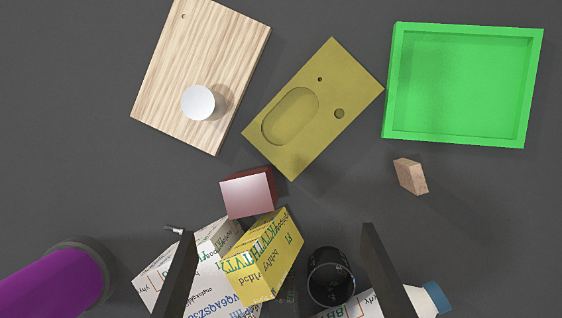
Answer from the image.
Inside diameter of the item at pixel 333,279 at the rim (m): 0.045
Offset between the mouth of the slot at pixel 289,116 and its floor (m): 0.006
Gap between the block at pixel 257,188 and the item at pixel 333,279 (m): 0.072
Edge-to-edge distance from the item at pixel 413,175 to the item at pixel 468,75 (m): 0.020
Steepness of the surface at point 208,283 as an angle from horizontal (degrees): 0
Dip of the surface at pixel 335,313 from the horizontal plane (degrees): 83
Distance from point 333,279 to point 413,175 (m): 0.151
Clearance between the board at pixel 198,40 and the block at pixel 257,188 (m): 0.027
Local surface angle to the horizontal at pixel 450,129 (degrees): 0
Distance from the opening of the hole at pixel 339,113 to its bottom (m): 0.009
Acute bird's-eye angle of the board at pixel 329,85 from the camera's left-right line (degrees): 46
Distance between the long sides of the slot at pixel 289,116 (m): 0.038
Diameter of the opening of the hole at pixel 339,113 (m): 0.011
